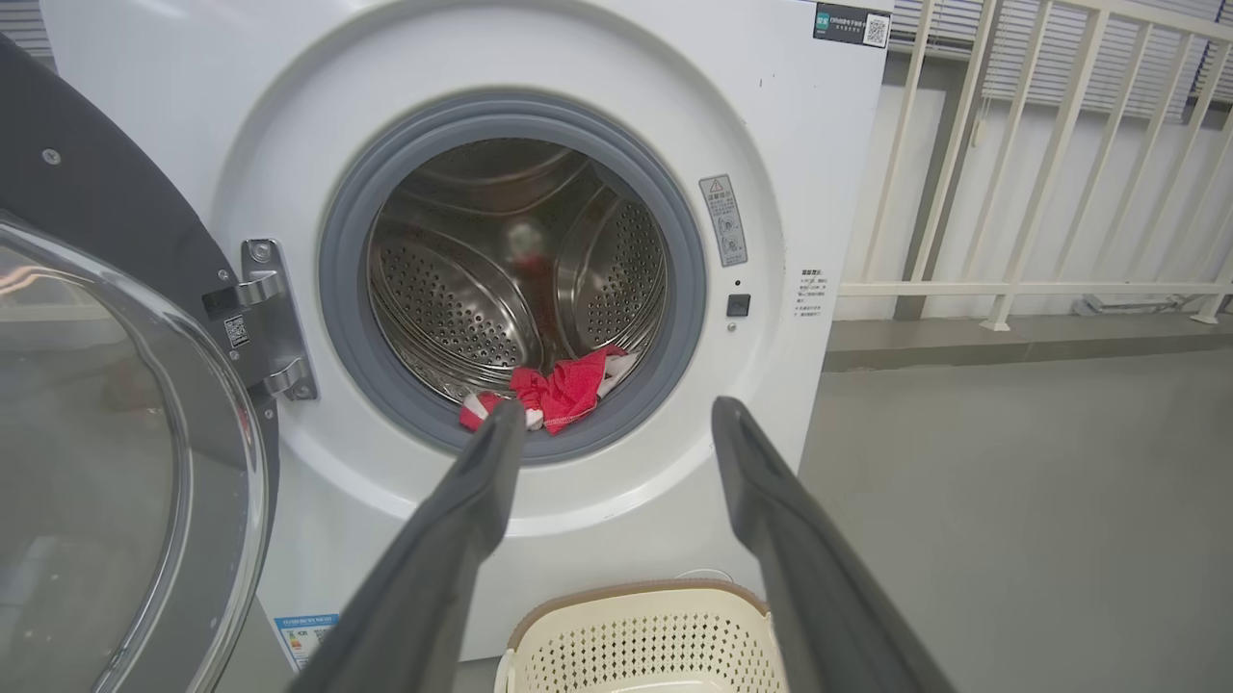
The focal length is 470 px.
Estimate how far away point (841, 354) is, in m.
1.491
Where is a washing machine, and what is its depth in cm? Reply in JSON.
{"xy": [503, 186], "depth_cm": 71.8}
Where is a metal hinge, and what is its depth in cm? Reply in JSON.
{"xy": [258, 295], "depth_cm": 35.7}
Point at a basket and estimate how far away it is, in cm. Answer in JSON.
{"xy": [666, 636], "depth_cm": 58.0}
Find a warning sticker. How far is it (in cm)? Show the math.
Pixel: (717, 186)
Endpoints: (713, 177), (737, 263)
Size in the image = sqrt((737 - 713)^2 + (263 - 177)^2) = 89 px
True size: about 8.1 cm
Distance = focal length * true size / size in the image = 470 * 8.1 / 89 = 42.8 cm
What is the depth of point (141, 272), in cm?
25.5
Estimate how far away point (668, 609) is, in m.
0.567
